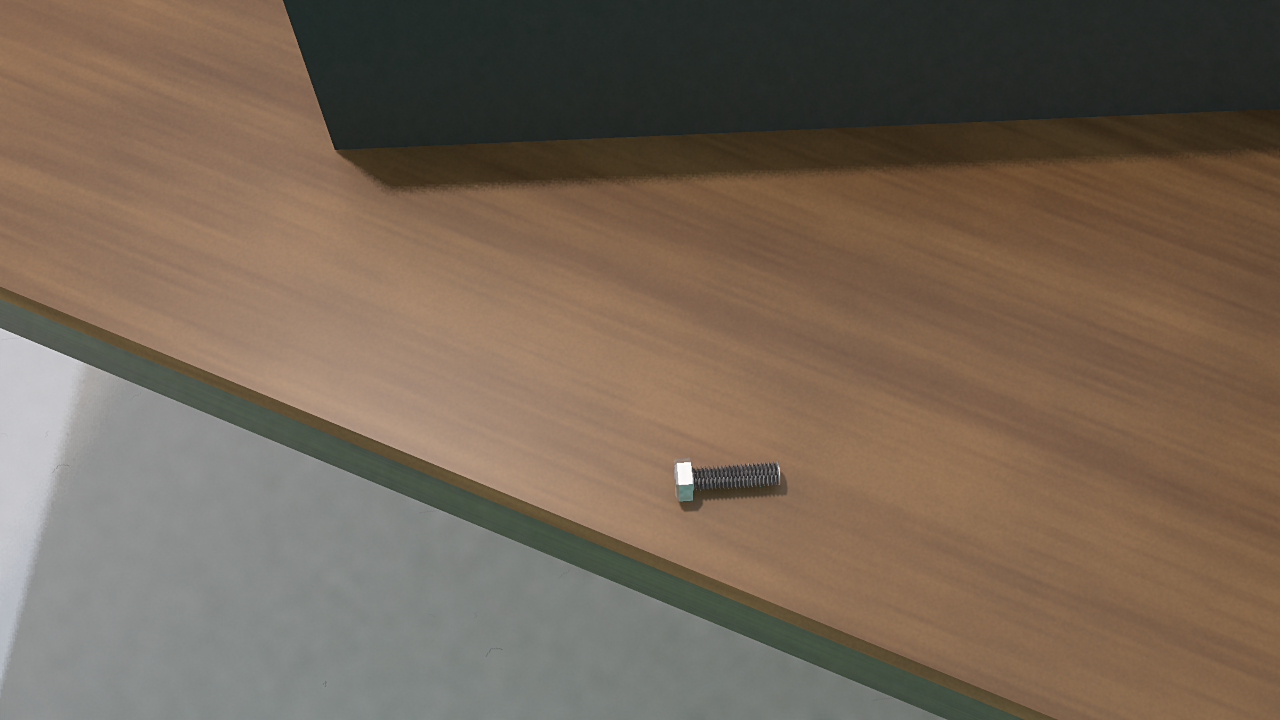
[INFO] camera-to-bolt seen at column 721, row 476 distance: 0.338 meters.
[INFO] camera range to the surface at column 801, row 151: 0.370 meters.
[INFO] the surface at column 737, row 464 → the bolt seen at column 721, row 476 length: 0.004 meters.
